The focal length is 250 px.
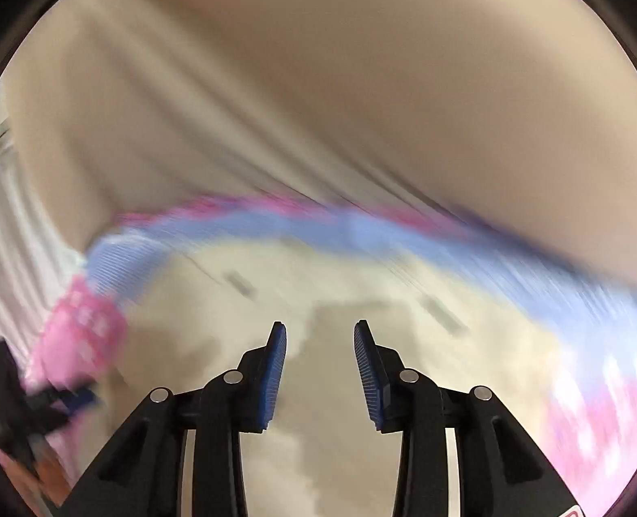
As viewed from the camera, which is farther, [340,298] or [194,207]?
[194,207]

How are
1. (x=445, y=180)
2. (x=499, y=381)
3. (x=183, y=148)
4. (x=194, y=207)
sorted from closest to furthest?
(x=499, y=381), (x=445, y=180), (x=183, y=148), (x=194, y=207)

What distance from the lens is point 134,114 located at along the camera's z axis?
251 millimetres

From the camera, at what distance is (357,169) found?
0.297 metres

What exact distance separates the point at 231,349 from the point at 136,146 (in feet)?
1.166

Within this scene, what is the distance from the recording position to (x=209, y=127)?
282mm

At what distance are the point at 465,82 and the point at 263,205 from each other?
1.160ft

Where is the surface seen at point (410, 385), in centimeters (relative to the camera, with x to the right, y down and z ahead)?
(2.9, 4.0, 6.8)

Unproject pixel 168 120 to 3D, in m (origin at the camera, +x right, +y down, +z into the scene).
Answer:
(-0.212, -0.198, 0.268)

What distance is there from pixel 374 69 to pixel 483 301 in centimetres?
24.6

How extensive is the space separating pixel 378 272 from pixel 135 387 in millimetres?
353

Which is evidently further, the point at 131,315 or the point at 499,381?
the point at 131,315

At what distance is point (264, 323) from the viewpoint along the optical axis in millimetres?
264

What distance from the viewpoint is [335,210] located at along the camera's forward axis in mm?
381

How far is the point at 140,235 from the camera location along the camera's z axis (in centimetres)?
46.2

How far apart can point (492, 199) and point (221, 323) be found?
0.347 meters

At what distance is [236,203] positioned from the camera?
416mm

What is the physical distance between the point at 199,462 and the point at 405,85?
0.242 m

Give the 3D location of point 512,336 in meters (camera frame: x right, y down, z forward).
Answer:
(0.198, 0.078, 0.190)

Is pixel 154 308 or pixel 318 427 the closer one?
pixel 318 427

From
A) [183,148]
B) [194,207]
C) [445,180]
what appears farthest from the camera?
[194,207]

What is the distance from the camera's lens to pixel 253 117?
0.858 feet

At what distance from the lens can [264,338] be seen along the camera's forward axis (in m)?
0.253
